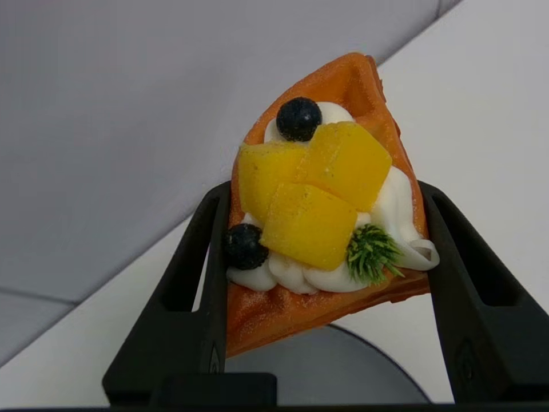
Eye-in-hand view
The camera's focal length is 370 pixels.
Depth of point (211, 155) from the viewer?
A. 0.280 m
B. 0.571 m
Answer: A.
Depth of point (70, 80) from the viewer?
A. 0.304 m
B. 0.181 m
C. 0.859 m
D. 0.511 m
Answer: B.
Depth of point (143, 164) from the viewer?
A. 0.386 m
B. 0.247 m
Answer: B.
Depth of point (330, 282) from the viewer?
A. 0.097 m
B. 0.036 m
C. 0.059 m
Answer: A.
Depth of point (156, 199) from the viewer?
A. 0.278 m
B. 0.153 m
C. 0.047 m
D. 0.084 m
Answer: A.
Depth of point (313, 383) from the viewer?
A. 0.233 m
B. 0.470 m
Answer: A.
